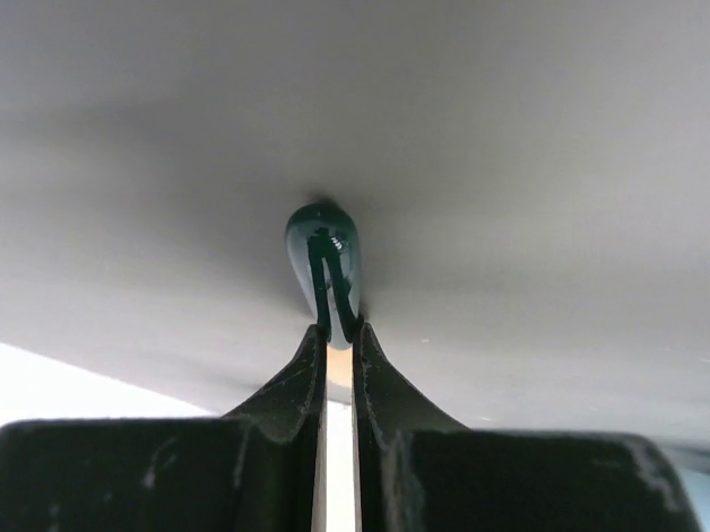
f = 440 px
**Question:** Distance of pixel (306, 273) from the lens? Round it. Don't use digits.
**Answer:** ten centimetres

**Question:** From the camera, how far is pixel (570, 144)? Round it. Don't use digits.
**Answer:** six centimetres

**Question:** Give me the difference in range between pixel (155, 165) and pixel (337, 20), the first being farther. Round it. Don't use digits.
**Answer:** three centimetres

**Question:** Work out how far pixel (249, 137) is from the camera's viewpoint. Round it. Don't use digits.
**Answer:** seven centimetres

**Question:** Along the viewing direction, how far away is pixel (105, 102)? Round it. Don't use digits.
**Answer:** seven centimetres

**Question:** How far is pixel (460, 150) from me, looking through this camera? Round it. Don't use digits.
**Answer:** seven centimetres

